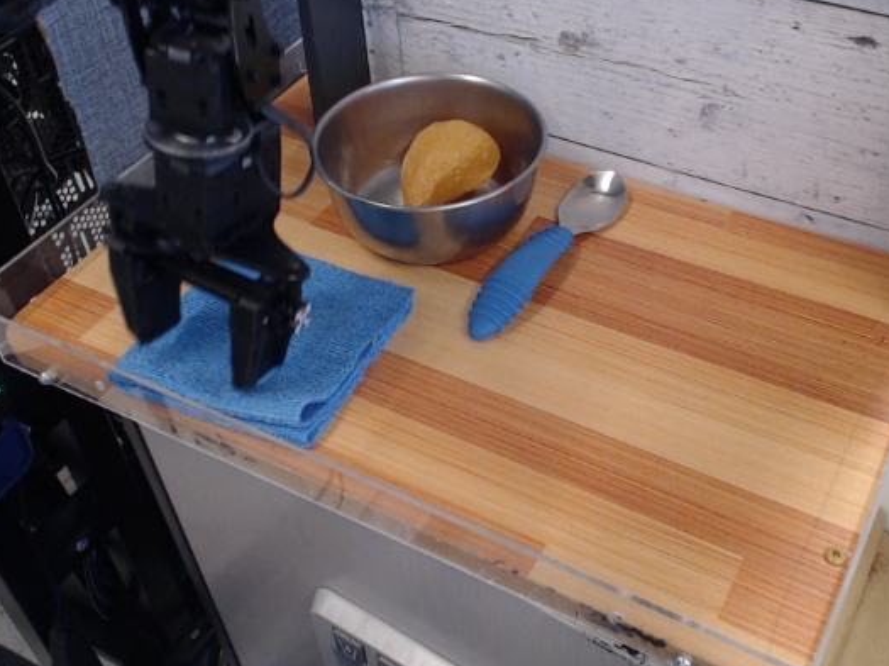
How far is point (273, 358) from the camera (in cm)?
45.3
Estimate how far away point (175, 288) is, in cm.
46.6
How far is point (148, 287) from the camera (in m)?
0.449
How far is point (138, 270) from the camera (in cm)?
43.8
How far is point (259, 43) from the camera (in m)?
0.380
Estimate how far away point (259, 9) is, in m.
0.373
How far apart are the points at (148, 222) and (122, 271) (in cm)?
3.0
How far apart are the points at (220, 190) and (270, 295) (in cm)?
4.5
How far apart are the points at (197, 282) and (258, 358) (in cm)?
4.2
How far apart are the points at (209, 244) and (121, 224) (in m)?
0.054
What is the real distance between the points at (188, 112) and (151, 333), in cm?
12.4
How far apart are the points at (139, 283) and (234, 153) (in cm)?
8.9
